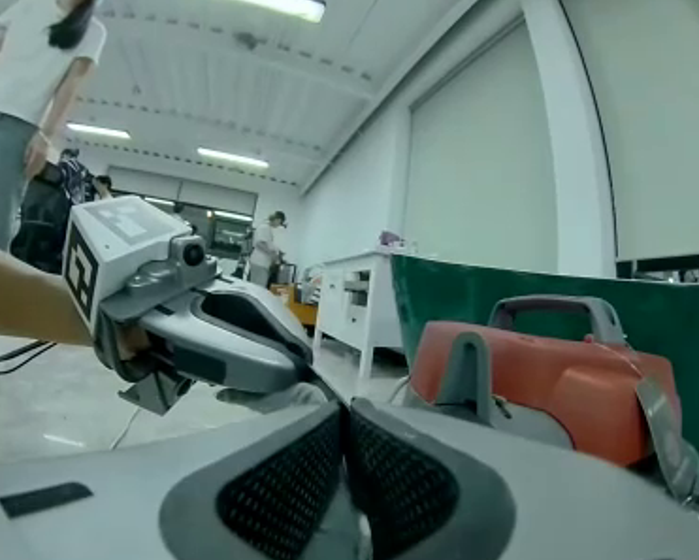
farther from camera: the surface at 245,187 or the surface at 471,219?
surface at 245,187
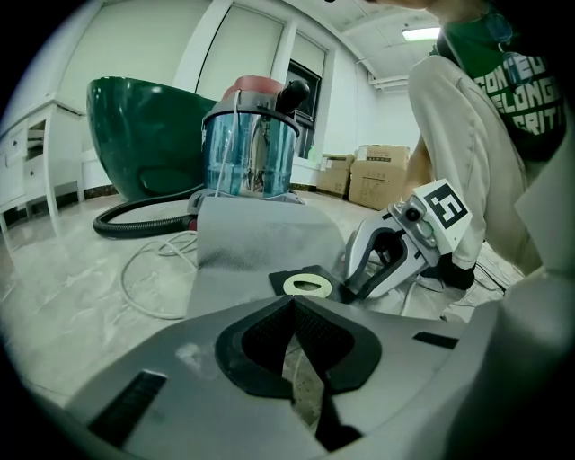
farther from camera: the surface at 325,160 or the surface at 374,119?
surface at 374,119
